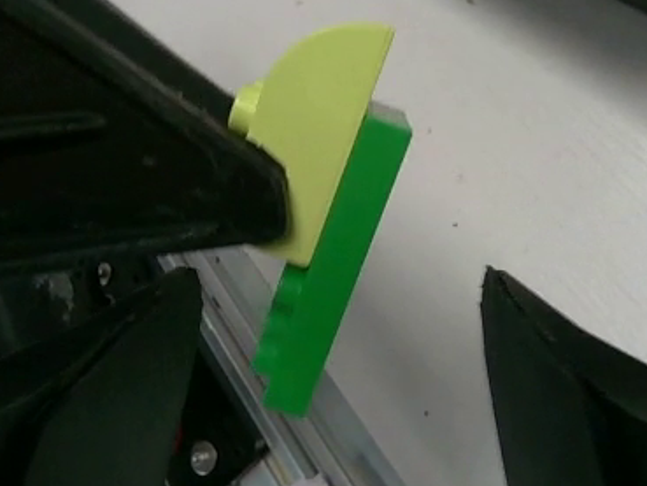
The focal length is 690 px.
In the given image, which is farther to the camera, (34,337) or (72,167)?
(34,337)

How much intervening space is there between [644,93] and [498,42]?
0.085 meters

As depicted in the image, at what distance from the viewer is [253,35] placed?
0.468m

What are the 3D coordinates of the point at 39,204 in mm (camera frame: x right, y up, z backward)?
(-49, 7, -122)

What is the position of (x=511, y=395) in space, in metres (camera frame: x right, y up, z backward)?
(0.033, -0.027, -0.120)

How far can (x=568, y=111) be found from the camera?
0.350 metres

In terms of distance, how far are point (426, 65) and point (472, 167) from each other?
0.070 metres

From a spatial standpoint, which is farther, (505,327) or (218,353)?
(218,353)

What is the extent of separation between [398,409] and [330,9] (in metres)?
0.251

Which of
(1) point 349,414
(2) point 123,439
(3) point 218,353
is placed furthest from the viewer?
(3) point 218,353

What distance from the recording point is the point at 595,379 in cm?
8.7

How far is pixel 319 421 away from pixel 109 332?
12.25 inches

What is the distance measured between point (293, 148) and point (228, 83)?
364mm

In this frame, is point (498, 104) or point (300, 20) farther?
point (300, 20)

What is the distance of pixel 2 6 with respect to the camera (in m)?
0.109

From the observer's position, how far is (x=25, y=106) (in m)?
0.117

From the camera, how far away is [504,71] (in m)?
0.371

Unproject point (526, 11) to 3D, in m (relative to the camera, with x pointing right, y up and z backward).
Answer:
(0.113, 0.128, -0.368)

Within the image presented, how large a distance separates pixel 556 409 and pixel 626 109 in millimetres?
286

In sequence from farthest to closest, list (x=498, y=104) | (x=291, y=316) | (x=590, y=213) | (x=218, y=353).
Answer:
(x=218, y=353) → (x=498, y=104) → (x=590, y=213) → (x=291, y=316)

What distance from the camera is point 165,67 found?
151 mm

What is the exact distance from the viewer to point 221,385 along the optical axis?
0.433 m

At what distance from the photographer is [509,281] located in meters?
0.139
